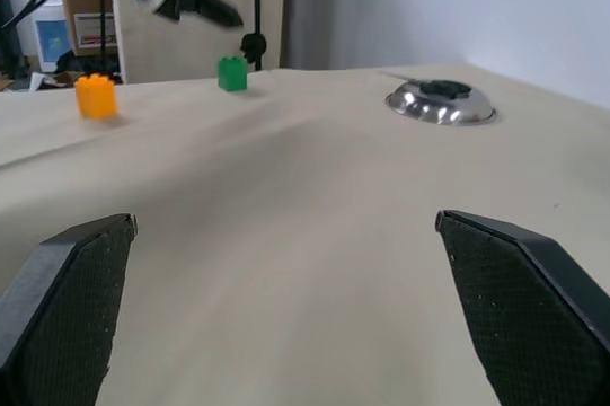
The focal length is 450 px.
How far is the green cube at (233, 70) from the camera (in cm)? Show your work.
Physical size ~ 4.6 cm
Endpoints: (233, 56), (233, 90)
Size in pixels = 90 - 56 = 34 px
Depth = focal length * physical size / size in pixels = 450 * 4.6 / 34 = 60.9 cm
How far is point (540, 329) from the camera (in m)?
0.067
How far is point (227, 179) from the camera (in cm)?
39.4
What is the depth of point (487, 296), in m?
0.083
